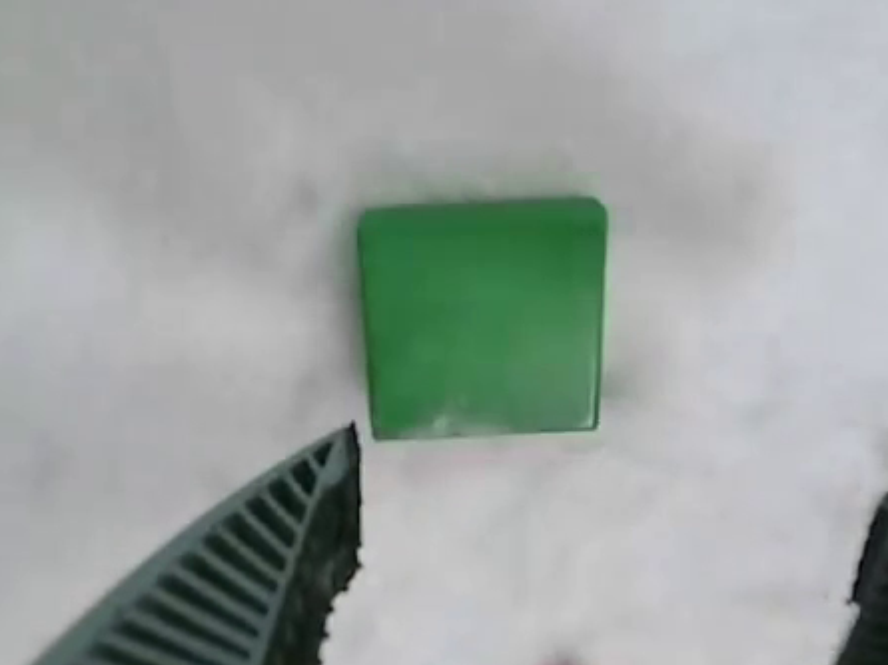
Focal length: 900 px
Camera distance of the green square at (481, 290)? Its depth is about 12.9 cm.
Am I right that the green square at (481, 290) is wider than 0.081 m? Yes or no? No
